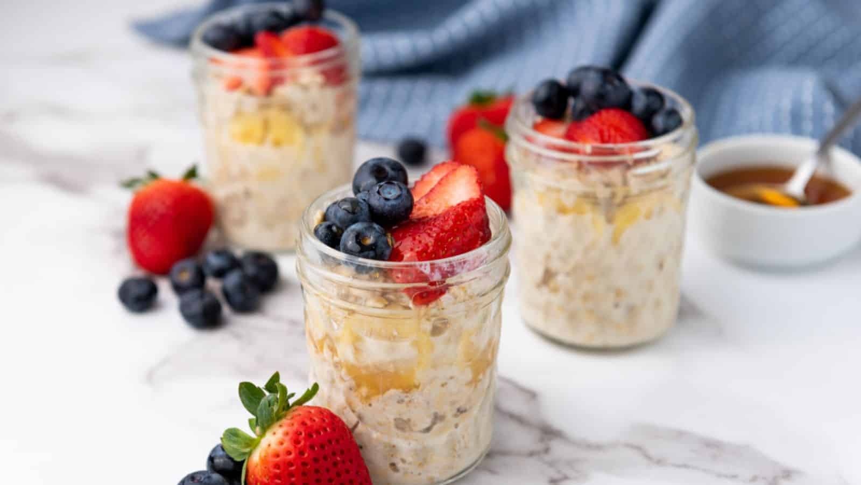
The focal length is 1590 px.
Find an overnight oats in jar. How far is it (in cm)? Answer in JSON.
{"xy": [408, 319], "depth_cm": 52.6}
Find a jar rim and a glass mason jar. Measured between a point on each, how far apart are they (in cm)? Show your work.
Jar rim: at (343, 191), depth ≈ 57.8 cm
Glass mason jar: at (598, 230), depth ≈ 61.5 cm
Gap across the image ≈ 9.8 cm
Depth gap = 61.5 - 57.8 = 3.7 cm
Total distance = sqrt(gap across the image^2 + depth gap^2) = sqrt(9.8^2 + 3.7^2) = 10.5 cm
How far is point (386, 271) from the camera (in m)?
0.52
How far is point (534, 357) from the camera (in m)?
0.65
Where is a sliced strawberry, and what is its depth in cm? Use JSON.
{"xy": [438, 246], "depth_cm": 52.6}
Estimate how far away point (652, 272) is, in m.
0.63
